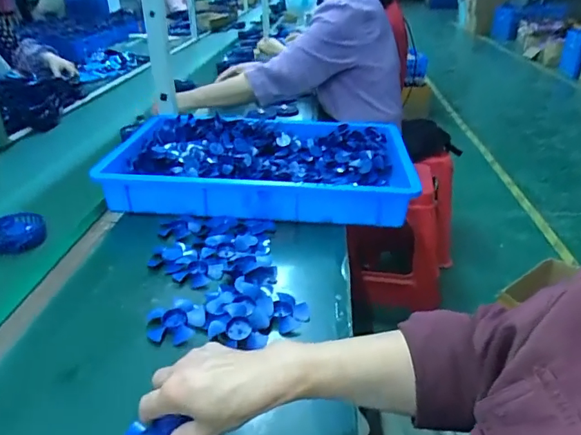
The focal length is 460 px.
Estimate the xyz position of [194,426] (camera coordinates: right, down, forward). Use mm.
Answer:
(-83, 181, 392)

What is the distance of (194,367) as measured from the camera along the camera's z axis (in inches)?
15.71

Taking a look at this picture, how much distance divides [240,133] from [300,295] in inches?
19.03

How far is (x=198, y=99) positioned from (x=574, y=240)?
1.643 meters

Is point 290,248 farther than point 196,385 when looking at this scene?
Yes

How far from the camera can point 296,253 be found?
0.743 metres

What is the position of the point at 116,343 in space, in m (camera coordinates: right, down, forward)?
(-0.205, 0.148, 0.533)

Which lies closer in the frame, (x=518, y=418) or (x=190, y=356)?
(x=518, y=418)

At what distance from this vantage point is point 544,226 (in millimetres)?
2021

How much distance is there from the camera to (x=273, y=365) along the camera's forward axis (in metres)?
0.387

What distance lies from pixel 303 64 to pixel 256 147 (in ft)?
1.107

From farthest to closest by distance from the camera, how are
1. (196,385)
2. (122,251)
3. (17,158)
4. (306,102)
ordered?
(306,102) > (17,158) > (122,251) > (196,385)

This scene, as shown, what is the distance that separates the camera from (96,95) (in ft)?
6.001

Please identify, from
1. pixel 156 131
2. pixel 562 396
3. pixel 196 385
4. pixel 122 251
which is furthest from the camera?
pixel 156 131

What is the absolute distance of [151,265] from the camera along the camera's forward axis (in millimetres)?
684

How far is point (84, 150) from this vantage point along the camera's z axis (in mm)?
1418

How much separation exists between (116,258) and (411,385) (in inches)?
18.78

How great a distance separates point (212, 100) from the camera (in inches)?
49.58

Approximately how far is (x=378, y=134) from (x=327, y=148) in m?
0.114

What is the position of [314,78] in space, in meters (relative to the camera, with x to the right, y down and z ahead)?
(0.060, -0.363, 1.231)

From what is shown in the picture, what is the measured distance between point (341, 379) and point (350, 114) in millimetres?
1093

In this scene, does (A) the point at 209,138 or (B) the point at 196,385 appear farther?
(A) the point at 209,138

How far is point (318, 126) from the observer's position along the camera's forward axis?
1.087 metres
